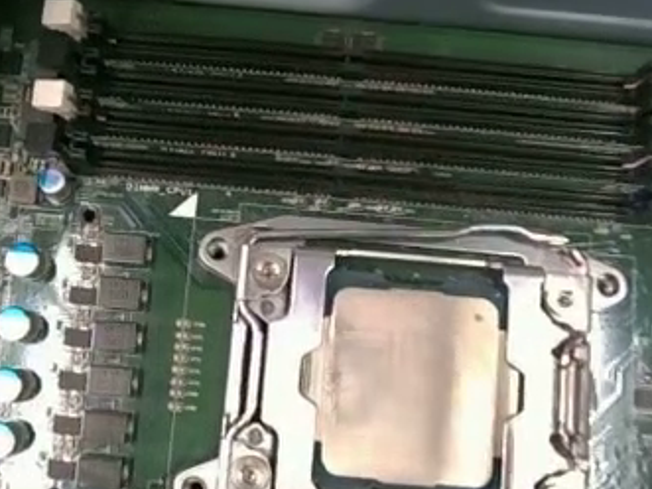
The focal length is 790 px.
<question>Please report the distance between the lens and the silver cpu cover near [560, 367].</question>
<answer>7.2 inches</answer>
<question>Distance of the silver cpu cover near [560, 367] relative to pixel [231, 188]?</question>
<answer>3.4 inches</answer>
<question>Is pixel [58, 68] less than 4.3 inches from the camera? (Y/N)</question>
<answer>N</answer>
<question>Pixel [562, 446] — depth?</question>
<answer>7.1 inches</answer>
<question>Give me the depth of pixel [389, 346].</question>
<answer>7.0 inches</answer>
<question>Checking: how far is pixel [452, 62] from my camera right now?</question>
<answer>7.8 inches</answer>
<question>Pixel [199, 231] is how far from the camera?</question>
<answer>7.4 inches</answer>
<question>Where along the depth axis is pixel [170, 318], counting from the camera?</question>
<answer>7.2 inches</answer>
